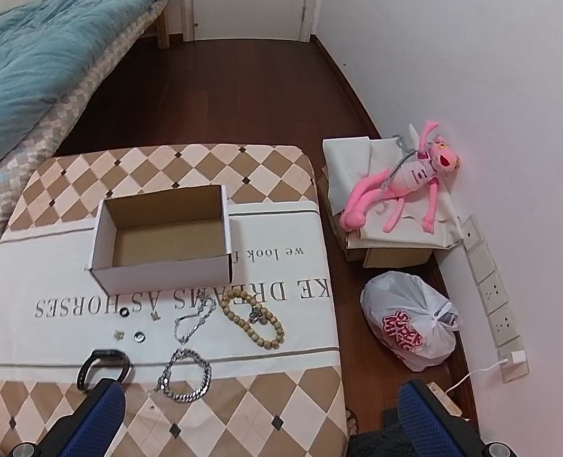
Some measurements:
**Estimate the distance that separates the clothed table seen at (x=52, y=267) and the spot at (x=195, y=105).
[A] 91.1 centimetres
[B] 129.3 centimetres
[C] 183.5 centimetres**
B

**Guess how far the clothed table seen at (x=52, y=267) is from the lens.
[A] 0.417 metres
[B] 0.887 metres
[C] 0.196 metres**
A

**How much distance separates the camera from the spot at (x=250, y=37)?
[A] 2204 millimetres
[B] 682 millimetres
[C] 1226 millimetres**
A

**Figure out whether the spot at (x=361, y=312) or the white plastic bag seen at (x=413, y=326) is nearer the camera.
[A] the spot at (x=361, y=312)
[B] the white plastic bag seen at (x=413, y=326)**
B

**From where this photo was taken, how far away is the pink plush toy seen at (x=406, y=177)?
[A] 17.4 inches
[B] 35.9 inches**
B

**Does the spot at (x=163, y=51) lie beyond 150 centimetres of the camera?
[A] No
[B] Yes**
B

